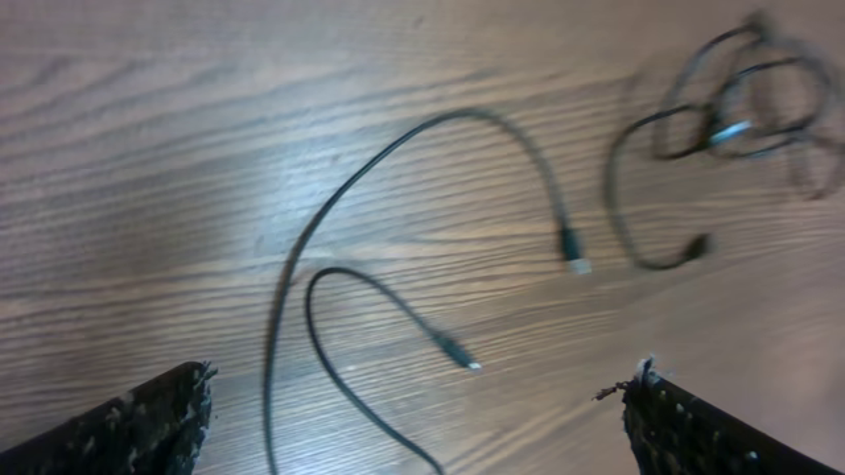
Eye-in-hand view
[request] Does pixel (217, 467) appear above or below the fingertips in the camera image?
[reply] below
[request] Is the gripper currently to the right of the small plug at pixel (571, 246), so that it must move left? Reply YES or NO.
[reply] NO
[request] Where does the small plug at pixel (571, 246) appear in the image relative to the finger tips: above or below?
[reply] above
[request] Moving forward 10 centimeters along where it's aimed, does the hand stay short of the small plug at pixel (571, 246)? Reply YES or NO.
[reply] YES
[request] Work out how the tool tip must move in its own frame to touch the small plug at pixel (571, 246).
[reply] right by 12.6 centimeters, down by 9.5 centimeters, forward by 25.5 centimeters
